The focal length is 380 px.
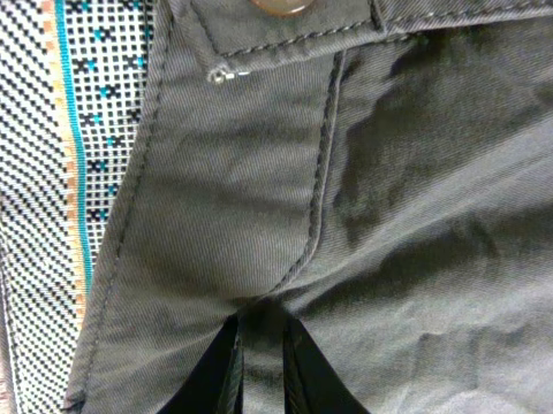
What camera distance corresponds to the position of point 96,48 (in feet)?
0.233

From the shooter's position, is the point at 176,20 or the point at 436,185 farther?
the point at 436,185

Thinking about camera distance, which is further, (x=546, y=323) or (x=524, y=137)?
(x=546, y=323)

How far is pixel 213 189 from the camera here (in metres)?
0.086

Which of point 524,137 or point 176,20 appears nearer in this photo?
point 176,20

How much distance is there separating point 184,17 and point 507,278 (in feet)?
0.338

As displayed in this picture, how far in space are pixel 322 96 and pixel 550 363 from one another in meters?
0.112

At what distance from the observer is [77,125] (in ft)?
0.246

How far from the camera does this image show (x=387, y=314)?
0.102 m

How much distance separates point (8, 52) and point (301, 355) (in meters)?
0.080

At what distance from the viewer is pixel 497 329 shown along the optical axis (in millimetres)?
112

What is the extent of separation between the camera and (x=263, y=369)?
101 mm

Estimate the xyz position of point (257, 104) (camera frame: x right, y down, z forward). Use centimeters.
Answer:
(-0.4, -2.3, 8.3)

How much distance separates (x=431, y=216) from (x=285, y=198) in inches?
1.58

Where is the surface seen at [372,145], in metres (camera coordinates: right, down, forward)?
(0.023, -0.015, 0.091)

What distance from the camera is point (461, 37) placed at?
3.47 inches

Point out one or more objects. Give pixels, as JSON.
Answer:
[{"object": "button", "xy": [282, 6]}]

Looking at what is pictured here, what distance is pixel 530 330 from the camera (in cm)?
11.5
